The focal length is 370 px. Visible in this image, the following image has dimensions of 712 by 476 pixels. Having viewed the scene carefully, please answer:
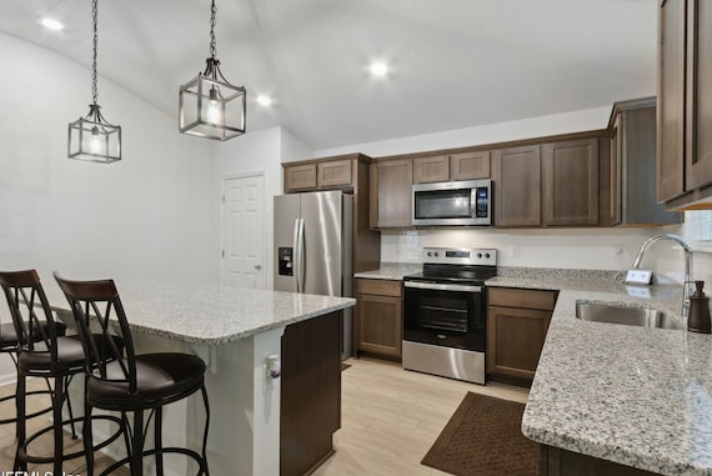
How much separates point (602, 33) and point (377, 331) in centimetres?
305

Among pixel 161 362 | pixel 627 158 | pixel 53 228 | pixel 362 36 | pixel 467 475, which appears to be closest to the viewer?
pixel 161 362

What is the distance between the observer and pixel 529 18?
2474 millimetres

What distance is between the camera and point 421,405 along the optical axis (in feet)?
9.44

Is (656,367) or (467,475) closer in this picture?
(656,367)

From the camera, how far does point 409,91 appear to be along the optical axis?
3.49m

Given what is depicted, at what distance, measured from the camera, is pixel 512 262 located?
12.3 ft

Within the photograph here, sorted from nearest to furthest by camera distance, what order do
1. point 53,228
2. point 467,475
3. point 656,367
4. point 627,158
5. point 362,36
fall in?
point 656,367 < point 467,475 < point 627,158 < point 362,36 < point 53,228

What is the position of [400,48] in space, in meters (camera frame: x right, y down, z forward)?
(0.35, -1.53, 2.95)

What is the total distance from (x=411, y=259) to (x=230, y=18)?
293 cm

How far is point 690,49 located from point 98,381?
6.90 feet

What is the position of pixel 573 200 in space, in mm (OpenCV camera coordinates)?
(1885, -325, 3246)

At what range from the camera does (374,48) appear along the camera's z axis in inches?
118

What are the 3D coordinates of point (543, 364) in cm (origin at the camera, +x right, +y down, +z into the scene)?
(58, 39, 116)

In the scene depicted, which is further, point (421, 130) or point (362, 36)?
point (421, 130)

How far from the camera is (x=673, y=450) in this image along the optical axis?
26.7 inches

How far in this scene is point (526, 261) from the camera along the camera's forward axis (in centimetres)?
370

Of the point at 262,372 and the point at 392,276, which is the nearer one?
the point at 262,372

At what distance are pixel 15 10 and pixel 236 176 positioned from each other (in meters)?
2.53

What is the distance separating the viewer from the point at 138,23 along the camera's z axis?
3.10 meters

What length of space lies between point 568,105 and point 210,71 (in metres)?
3.07

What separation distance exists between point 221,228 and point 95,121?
2.66 m

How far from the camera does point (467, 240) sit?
394cm
